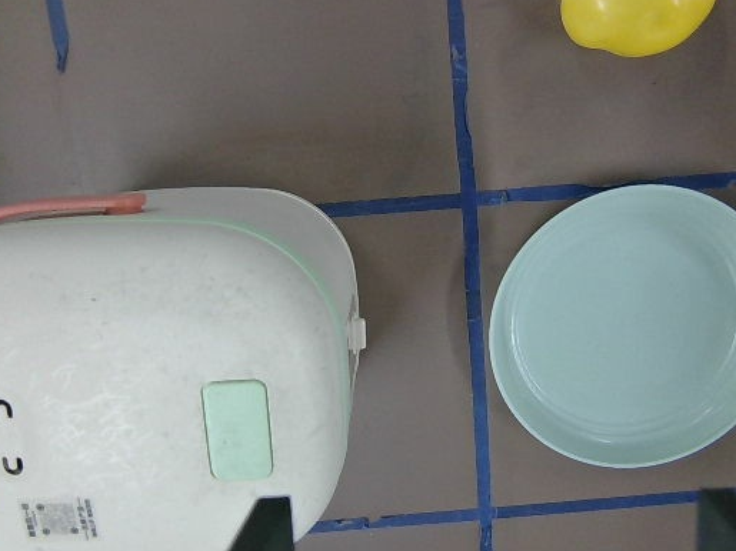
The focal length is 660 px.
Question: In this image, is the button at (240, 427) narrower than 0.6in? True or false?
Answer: False

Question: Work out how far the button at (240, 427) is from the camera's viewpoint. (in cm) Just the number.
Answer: 27.3

